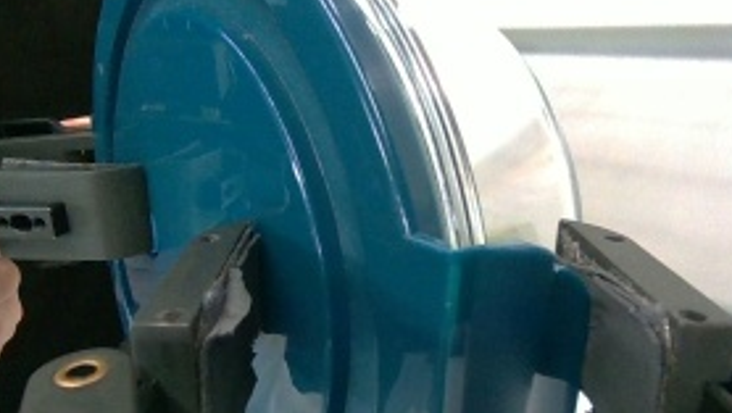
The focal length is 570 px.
The real-world distance between the point at <188, 295> and the point at <325, 382> is approximately 0.028 m.
The camera sees the point at <35, 61> at a depth of 1.072 m.
Taking the point at <667, 353> as the reference, the point at <325, 382> is farther away by 0.021 m.
From the look of it, the point at <327, 332> is 0.087 m from the camera.
distance from the point at <667, 353> to the point at <438, 319> is roughly 0.028 m
The 3D distance between the point at <327, 332> and the point at <35, 61> comes to 1.198 m.
Measured from the camera, the point at <188, 295> is 0.076 m away.
